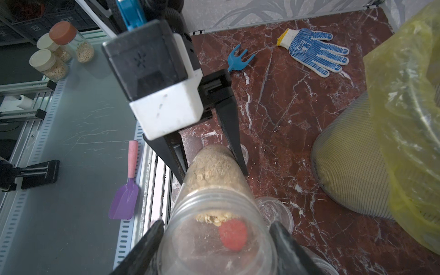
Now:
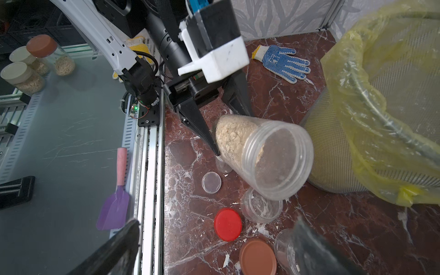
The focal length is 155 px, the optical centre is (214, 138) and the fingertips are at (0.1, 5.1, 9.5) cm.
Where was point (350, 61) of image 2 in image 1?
[409, 68]
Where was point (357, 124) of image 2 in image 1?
[405, 156]
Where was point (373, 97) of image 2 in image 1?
[438, 126]
